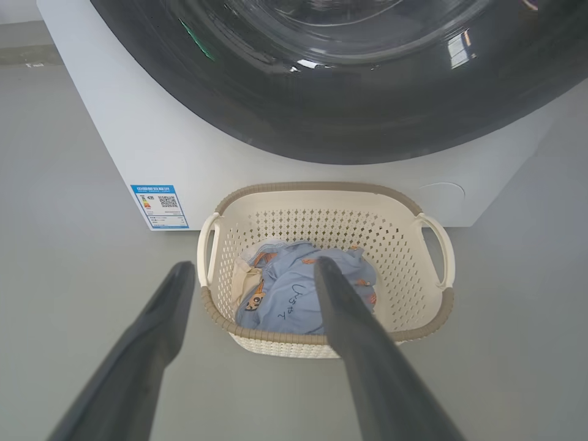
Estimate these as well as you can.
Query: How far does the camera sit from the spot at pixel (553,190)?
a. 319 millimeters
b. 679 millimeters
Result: b
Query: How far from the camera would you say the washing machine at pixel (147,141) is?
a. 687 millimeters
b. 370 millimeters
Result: b
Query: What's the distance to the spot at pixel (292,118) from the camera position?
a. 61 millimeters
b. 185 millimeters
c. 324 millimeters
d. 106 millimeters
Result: c
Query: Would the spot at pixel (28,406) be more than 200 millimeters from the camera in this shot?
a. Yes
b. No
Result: a
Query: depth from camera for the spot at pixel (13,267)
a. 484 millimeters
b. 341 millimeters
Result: a
